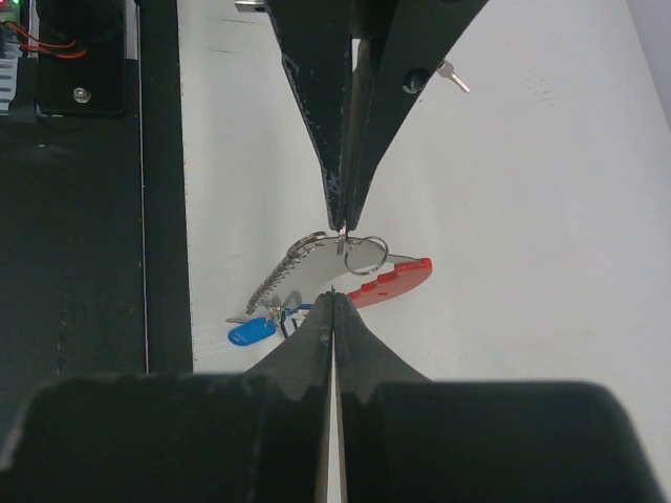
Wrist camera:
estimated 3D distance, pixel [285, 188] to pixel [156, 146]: 0.126m.
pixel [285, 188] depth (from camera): 0.410m.
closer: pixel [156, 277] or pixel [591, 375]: Pixel [156, 277].
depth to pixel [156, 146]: 0.383m.
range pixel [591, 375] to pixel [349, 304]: 0.455m.
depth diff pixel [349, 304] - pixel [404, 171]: -0.324m.
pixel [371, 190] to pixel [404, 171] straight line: 0.049m.
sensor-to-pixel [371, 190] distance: 0.439m.
